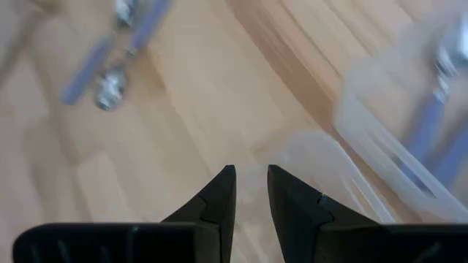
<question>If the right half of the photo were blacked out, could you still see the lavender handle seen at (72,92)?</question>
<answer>yes</answer>
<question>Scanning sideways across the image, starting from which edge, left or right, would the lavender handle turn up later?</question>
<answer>right</answer>
